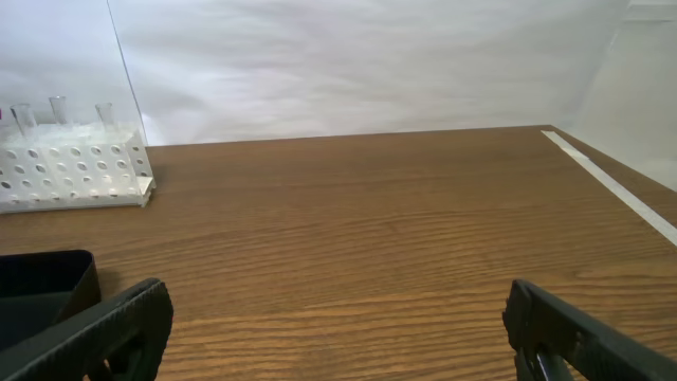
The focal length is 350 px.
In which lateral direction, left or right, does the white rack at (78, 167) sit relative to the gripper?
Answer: left
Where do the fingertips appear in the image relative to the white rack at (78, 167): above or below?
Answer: below
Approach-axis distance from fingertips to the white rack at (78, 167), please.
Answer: ~263 mm
